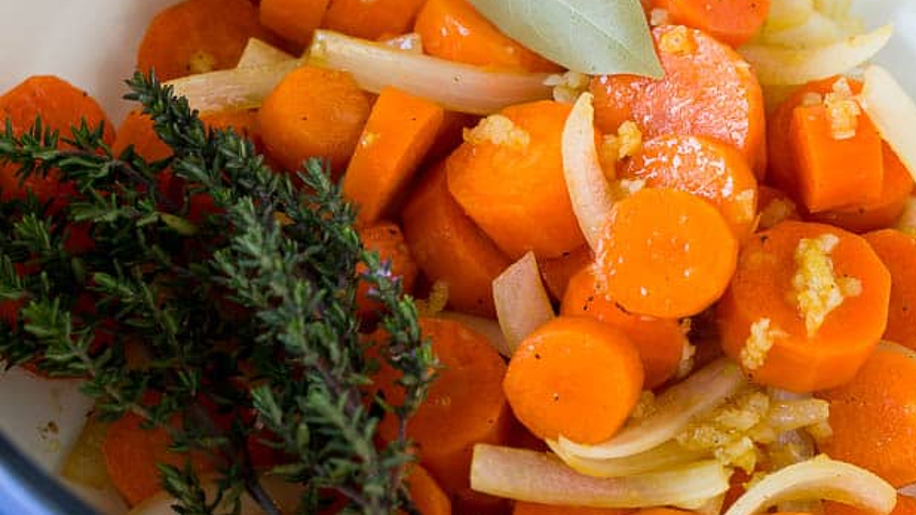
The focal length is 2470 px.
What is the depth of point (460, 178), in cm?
52.1
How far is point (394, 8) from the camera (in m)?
0.569
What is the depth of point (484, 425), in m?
0.501
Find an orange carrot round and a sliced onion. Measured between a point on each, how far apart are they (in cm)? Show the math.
Orange carrot round: pixel (803, 306), depth ~ 50.1 cm
Sliced onion: pixel (591, 490), depth ~ 49.0 cm
Difference in the image plane ~ 5.6 cm
Depth difference = 50.1 - 49.0 = 1.1 cm
Straight-line distance = sqrt(difference in the image plane**2 + depth difference**2) = sqrt(5.6**2 + 1.1**2) = 5.7 cm
